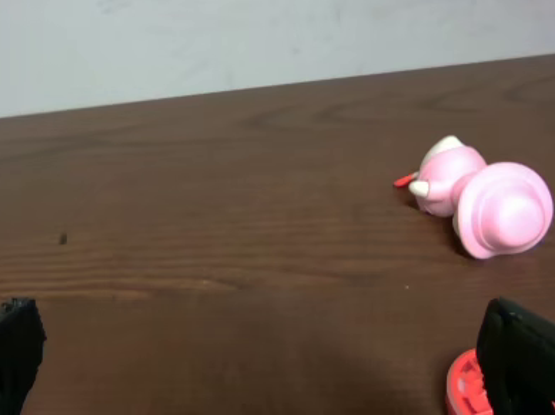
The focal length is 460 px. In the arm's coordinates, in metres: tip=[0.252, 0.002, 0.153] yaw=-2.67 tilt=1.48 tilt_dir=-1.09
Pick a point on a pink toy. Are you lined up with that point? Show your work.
Pink toy: at (497, 199)
Spot straight below the gripper: below the picture
Gap right in the picture ≈ 0.144 m
Gap up in the picture ≈ 0.175 m
Picture right, in the arm's axes = (cos(yaw), sin(yaw)) = (cos(-2.67), sin(-2.67)) = (-0.891, -0.454)
Picture up, in the arm's axes = (-sin(yaw), cos(yaw)) = (0.454, -0.891)
Move = gap right × picture right + gap up × picture up = 0.144 × (-0.891, -0.454) + 0.175 × (0.454, -0.891) = (-0.049, -0.221) m
Target = tip + move = (0.252, 0.002) + (-0.049, -0.221) = (0.203, -0.219) m
Length of the move = √((-0.049)² + (-0.221)²) = 0.226 m
Lined up (within 0.02 m)? 0.226 ≥ 0.02, so no
